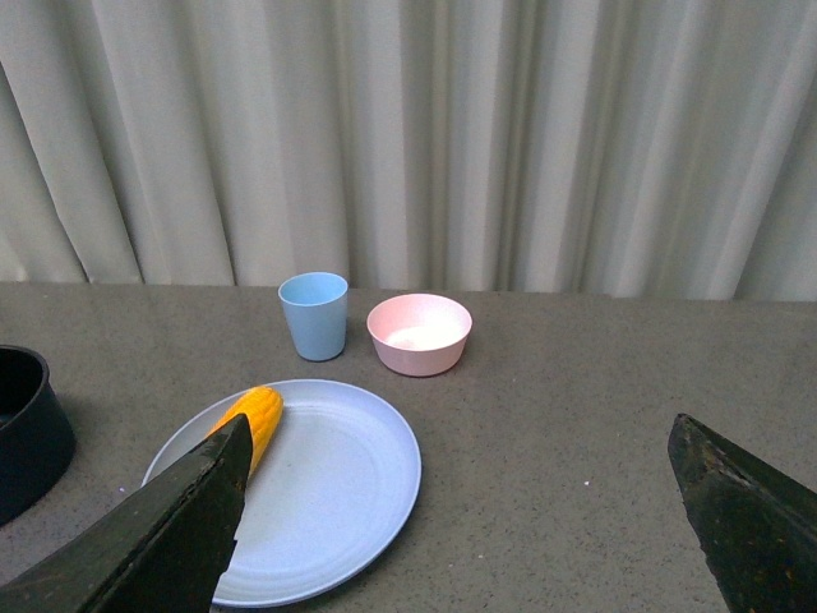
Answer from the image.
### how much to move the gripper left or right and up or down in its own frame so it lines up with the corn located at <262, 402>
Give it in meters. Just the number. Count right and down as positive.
-0.144, 0.237

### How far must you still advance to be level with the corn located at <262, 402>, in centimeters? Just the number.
28.8

